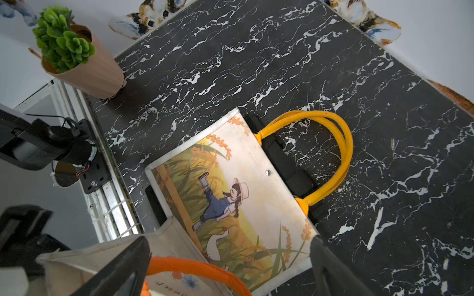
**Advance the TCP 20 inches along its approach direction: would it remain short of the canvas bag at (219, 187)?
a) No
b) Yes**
a

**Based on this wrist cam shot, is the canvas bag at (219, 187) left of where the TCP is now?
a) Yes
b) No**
a

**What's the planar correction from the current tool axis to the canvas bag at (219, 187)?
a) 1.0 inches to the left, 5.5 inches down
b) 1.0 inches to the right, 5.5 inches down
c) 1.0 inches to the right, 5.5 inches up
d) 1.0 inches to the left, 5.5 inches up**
a

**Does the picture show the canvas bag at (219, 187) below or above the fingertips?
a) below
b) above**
b

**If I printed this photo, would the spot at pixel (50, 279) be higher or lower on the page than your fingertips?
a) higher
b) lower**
b

